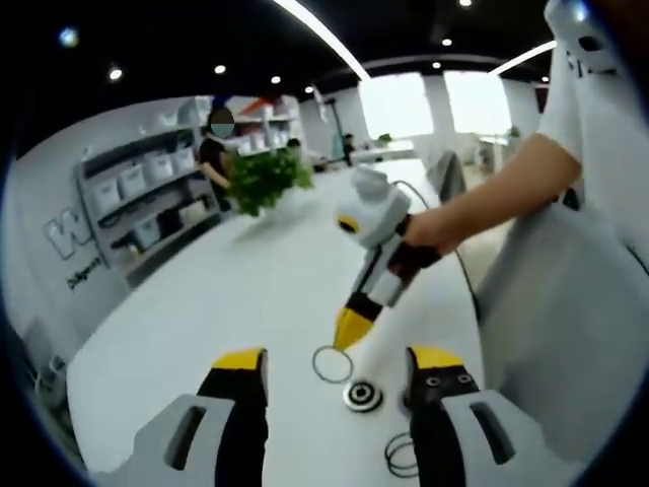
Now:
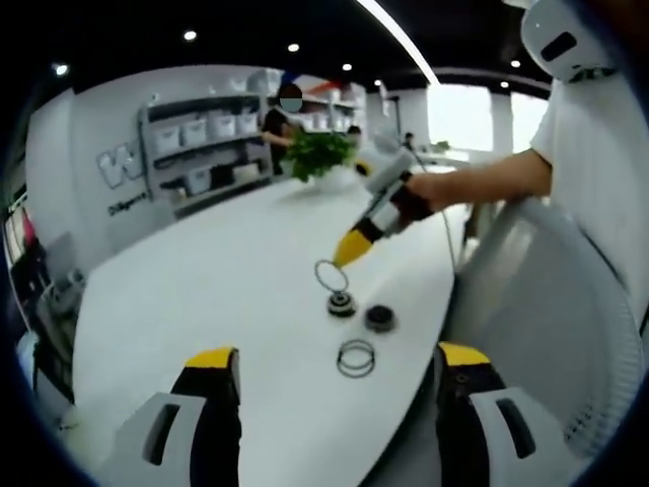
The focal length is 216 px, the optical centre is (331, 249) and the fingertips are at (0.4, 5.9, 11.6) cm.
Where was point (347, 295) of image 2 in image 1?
[368, 385]
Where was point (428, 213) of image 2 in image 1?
[435, 259]
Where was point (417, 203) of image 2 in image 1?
[421, 253]
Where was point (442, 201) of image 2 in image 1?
[450, 241]
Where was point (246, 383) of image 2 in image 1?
out of view
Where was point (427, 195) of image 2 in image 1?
[432, 242]
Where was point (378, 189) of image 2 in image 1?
[370, 245]
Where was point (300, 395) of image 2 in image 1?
out of view
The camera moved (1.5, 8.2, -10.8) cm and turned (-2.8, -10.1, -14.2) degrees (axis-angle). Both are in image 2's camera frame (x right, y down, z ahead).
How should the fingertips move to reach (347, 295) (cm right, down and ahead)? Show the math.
Match in image 1: (368, 385)
Lens distortion: too large to triangulate
Estimated depth ≈ 31.3 cm
Right of the camera = (x - centre x) * depth / focal length = (347 - 331) * 31.3 / 216 = 2.3 cm
Down from the camera = (y - centre y) * depth / focal length = (295 - 249) * 31.3 / 216 = 6.7 cm
From the fingertips = (right, down, depth) - fingertips = (2.3, 6.7, 31.3) - (0.4, 5.9, 11.6) = (1.9, 0.8, 19.7) cm
Is that point where the fingertips would close? no
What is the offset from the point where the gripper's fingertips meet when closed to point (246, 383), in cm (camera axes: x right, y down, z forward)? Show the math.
Match in image 1: out of view, so can't triangulate
Estimated depth ≈ 20.9 cm
Right of the camera ≈ -10.2 cm
Down from the camera ≈ 16.0 cm
From the fingertips = (right, down, depth) - fingertips = (-10.2, 16.0, 20.9) - (0.4, 5.9, 11.6) = (-10.6, 10.1, 9.3) cm
Is that point where the fingertips would close? no
